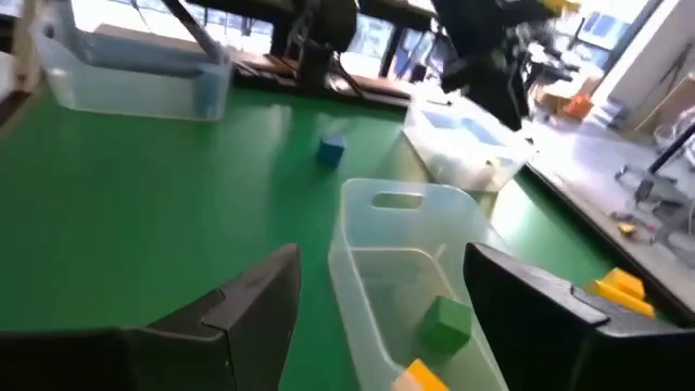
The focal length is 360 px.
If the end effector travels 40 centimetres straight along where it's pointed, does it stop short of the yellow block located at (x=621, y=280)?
nope
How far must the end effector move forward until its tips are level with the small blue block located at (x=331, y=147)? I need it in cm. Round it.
35 centimetres
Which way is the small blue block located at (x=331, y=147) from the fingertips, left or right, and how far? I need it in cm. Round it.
left: 4 centimetres
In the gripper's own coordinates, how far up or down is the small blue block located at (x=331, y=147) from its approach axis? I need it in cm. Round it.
down: 4 centimetres
